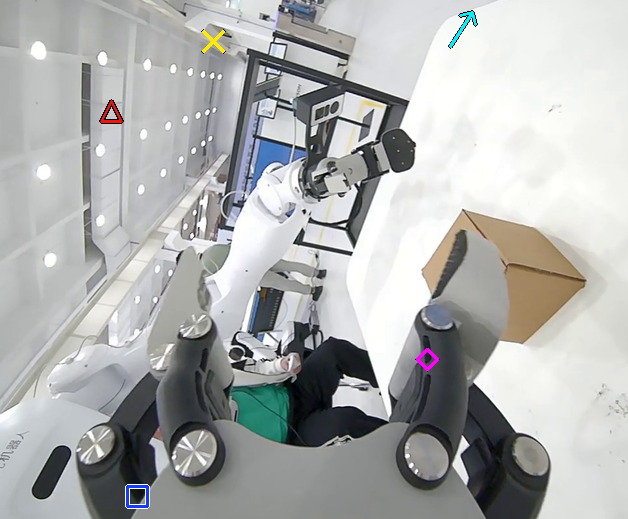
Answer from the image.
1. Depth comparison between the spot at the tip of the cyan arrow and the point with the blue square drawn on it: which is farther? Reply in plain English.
I think the spot at the tip of the cyan arrow.
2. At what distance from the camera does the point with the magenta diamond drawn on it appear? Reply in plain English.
Close to 0.07 m.
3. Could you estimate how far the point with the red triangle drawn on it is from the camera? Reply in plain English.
About 4.26 m.
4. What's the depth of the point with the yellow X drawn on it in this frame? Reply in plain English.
I'd estimate 5.14 m.
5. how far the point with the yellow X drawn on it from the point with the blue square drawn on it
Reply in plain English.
Around 6.54 m, point to point.
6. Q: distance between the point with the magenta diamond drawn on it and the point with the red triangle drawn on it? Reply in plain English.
5.50 m
